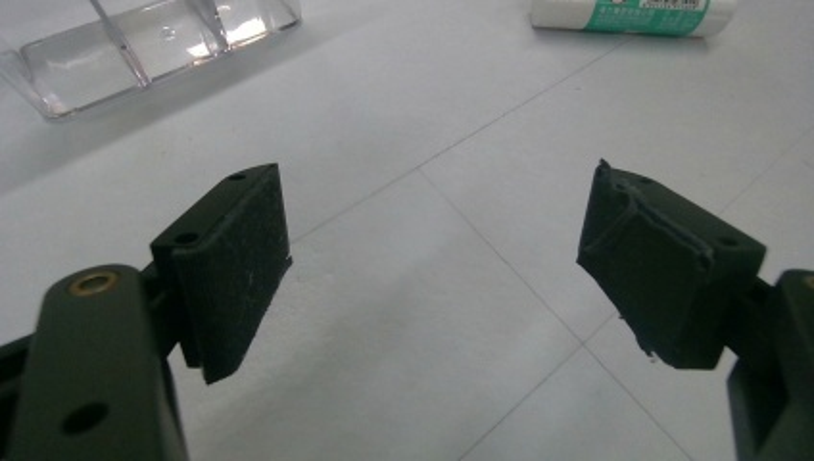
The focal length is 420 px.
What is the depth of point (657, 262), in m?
0.081
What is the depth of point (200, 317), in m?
0.075
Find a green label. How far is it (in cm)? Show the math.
Pixel: (642, 22)
Endpoints: (592, 18), (701, 18)
Size in the image = 701 − 592 = 109 px
Actual size ≈ 5.4 cm
Distance from the camera = focal length × actual size / size in the image = 420 × 5.4 / 109 = 20.8 cm
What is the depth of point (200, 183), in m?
0.169
